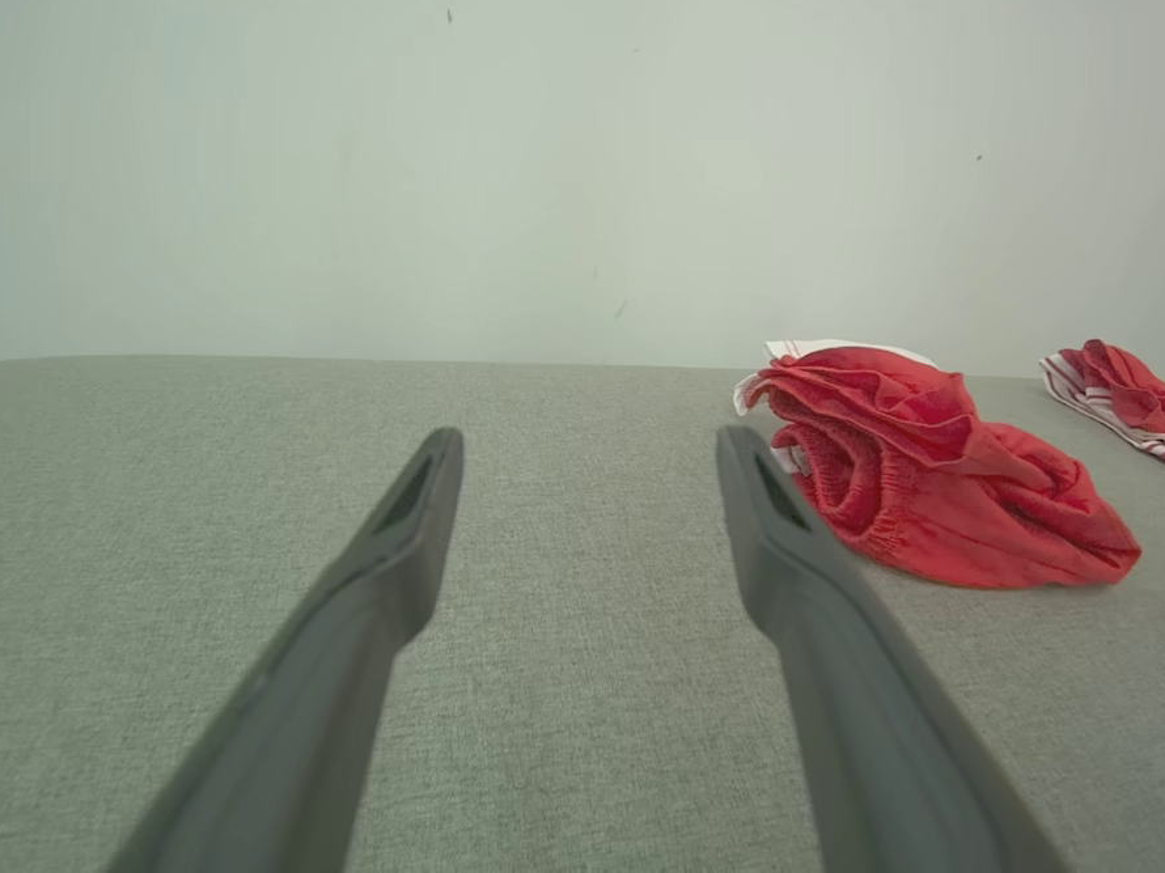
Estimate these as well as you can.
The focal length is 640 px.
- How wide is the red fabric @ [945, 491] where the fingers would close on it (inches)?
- Close to 2.9 inches.
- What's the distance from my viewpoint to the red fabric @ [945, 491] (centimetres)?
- 27.5 centimetres, roughly.
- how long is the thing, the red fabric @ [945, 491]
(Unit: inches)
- Around 6.6 inches long.
